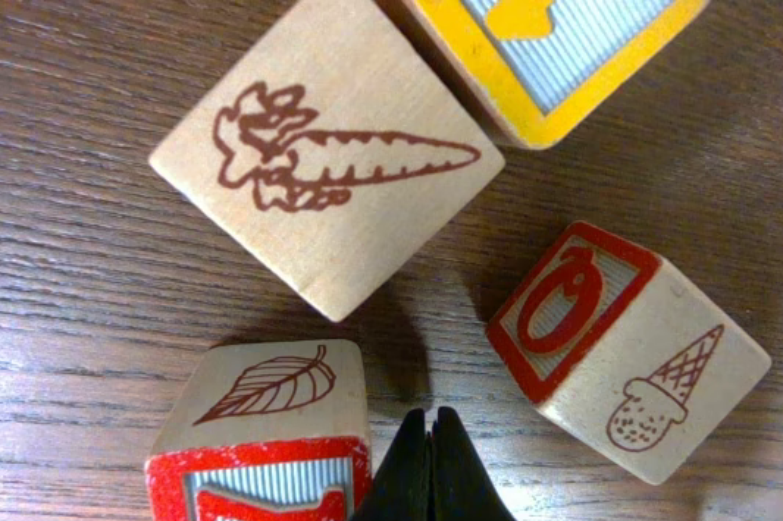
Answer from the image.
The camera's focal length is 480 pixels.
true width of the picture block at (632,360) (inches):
1.1
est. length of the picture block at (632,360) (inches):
1.6
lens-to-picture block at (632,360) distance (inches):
2.8
